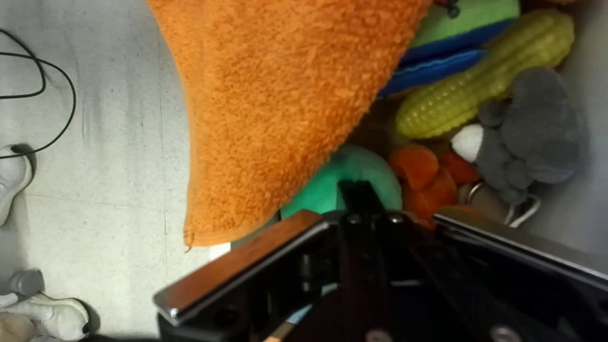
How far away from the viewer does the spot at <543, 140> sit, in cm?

Estimated at 15.6 centimeters.

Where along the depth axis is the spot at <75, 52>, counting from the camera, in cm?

Its depth is about 84.0 centimeters.

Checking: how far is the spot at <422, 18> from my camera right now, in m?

It's about 0.116 meters away.

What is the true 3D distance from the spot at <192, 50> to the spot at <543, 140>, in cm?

16.9 centimeters

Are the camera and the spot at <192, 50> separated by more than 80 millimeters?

yes

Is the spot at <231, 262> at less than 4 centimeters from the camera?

no

